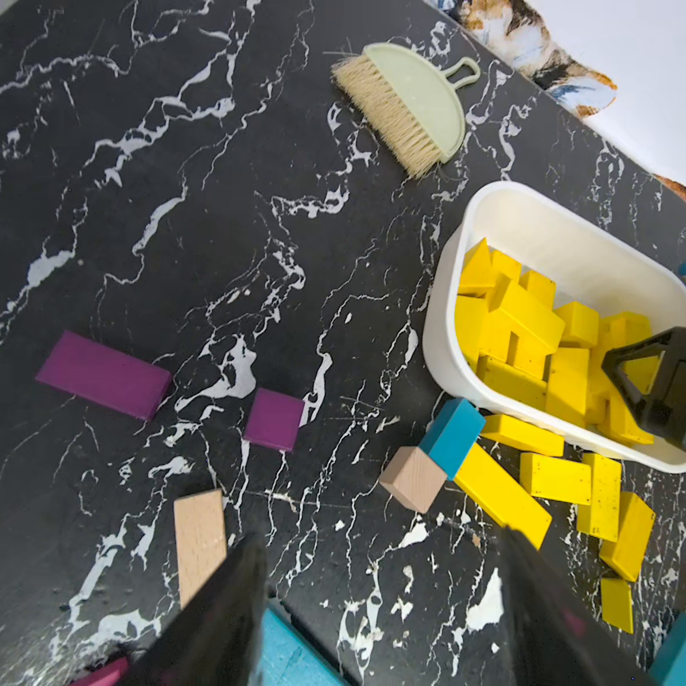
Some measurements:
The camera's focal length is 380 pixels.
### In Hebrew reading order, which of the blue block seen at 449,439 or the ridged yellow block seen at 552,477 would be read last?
the blue block

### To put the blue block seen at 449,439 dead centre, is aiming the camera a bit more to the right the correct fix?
yes

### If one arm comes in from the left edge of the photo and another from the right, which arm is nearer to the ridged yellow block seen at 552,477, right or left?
right

